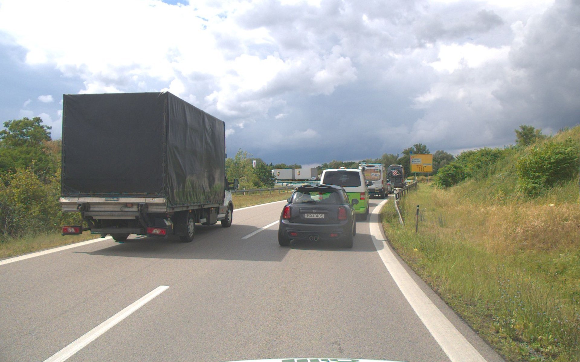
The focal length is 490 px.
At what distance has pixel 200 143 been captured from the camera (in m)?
12.5

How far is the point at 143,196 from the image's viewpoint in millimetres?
9666

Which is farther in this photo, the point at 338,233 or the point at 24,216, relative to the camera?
the point at 24,216

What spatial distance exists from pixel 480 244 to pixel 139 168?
8700mm

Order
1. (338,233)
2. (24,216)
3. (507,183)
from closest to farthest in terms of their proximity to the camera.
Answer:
(338,233) < (24,216) < (507,183)

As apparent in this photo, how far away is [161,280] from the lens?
7.63 metres

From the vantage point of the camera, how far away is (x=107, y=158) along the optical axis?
31.9 feet

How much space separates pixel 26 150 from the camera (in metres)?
64.9

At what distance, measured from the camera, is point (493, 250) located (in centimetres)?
1195

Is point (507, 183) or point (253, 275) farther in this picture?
point (507, 183)

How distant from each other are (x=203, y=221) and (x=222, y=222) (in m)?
2.19

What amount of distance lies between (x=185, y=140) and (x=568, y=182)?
1778cm

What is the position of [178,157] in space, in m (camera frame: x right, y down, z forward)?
(-2.58, -0.44, 10.80)

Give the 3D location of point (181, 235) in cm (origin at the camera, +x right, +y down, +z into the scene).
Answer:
(-266, 129, 1141)

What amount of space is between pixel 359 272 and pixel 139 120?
520cm

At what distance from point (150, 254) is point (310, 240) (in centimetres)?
409

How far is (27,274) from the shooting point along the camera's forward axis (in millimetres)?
7933

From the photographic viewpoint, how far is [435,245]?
10578 mm

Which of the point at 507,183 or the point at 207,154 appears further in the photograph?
the point at 507,183

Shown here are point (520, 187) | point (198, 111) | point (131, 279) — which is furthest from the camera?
point (520, 187)

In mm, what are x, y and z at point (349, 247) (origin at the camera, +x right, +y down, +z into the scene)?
(1253, 1527, 11237)

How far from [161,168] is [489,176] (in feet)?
92.3

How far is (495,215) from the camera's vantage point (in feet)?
45.4
